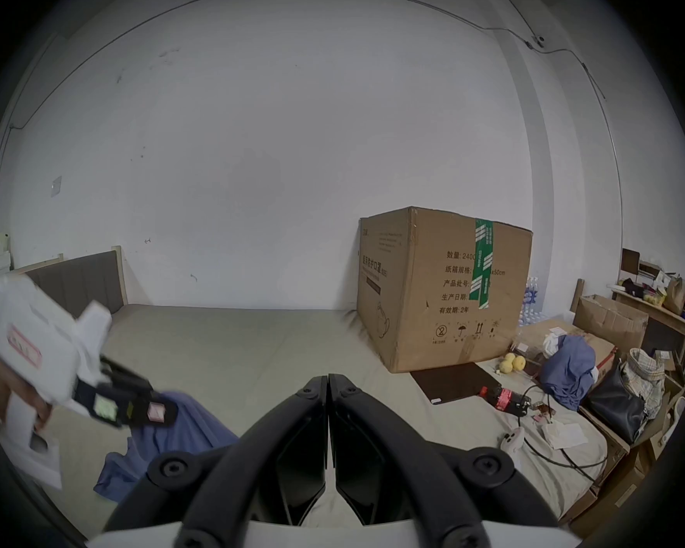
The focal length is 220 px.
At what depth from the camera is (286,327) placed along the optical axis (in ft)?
3.060

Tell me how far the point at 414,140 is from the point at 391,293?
37.71 inches

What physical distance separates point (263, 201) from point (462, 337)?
3.540ft

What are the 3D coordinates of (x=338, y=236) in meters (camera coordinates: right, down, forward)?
(-0.021, -0.196, 1.150)

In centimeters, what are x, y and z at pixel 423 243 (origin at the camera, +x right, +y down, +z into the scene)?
(22.0, -8.4, 57.1)

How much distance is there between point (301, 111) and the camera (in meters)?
0.983

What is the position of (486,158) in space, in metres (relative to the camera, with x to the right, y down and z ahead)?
(0.974, -0.785, 1.158)

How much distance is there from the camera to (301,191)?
1.076 metres

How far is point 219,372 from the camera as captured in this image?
557mm

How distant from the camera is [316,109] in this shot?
99.2 centimetres

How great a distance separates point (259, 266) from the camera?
43.85 inches

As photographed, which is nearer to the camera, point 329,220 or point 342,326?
point 342,326

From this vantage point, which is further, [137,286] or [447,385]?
[137,286]

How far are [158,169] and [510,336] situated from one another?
1.959 meters

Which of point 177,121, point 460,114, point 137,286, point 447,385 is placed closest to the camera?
point 447,385

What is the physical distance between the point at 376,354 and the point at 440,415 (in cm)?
34.2

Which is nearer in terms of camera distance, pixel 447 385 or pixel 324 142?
pixel 447 385

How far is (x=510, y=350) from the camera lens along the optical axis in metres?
0.689

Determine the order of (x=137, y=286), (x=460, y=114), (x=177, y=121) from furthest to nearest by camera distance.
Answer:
1. (x=460, y=114)
2. (x=137, y=286)
3. (x=177, y=121)

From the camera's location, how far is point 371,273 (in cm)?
93.7

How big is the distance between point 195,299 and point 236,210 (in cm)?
56.8

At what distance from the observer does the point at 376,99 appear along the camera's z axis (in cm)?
101.4

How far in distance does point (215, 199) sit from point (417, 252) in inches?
41.09
